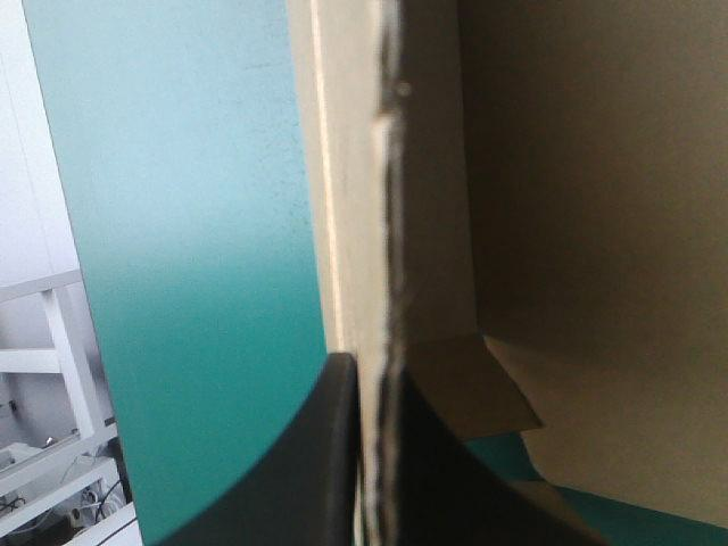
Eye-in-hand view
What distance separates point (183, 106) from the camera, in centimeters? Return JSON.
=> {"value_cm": 40.1}
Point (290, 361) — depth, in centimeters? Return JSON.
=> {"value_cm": 40.5}
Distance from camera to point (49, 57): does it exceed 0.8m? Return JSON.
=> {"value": false}
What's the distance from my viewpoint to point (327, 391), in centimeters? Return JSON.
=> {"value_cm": 9.7}
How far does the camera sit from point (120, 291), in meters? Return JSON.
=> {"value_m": 0.488}
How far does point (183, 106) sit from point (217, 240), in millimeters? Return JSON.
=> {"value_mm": 98}
